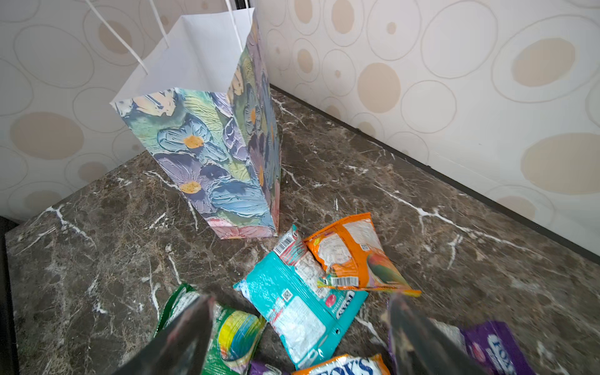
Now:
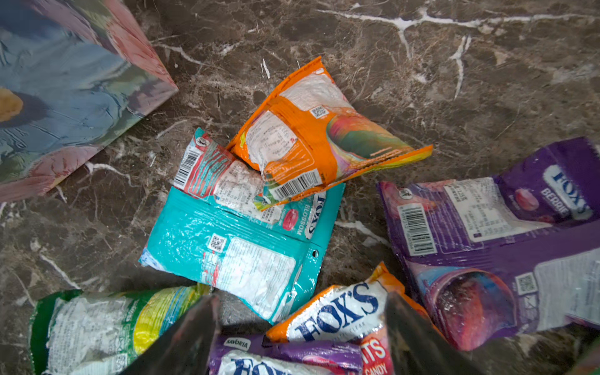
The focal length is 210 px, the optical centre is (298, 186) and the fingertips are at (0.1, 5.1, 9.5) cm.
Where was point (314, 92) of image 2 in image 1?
[363, 233]
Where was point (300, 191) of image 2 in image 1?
[345, 285]
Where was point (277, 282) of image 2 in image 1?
[311, 338]
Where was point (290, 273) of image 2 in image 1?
[319, 336]
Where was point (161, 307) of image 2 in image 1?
[239, 321]
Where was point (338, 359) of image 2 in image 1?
out of view
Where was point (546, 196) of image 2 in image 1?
[489, 353]
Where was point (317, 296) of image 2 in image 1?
[333, 358]
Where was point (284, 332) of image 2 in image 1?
out of view
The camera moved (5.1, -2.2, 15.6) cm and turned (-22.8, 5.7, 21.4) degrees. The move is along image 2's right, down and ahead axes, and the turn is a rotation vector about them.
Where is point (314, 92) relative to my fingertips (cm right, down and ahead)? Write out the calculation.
Match in image 1: (363, 233)
Lens distortion: small, but non-square pixels can throw off triangulation
Depth by eye ≈ 18.7 cm
Right of the camera ≈ 1.4 cm
Down from the camera ≈ -7.8 cm
Offset = (right, down, depth) - fingertips = (1.4, -7.8, 18.7) - (0.1, 5.1, 9.5) = (1.3, -12.9, 9.2) cm
Would closing now pinch that exact spot? no
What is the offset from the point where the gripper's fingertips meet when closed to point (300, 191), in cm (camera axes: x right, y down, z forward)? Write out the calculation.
Match in image 1: (345, 285)
Lens distortion: small, but non-square pixels can throw off triangulation
Depth by eye ≈ 14.9 cm
Right of the camera = (x - centre x) × depth / focal length = (300 - 298) × 14.9 / 210 = 0.1 cm
Down from the camera = (y - centre y) × depth / focal length = (191 - 186) × 14.9 / 210 = 0.4 cm
Offset = (right, down, depth) - fingertips = (0.1, 0.4, 14.9) - (0.1, 5.1, 9.5) = (0.0, -4.7, 5.4) cm
Would closing now pinch that exact spot? no
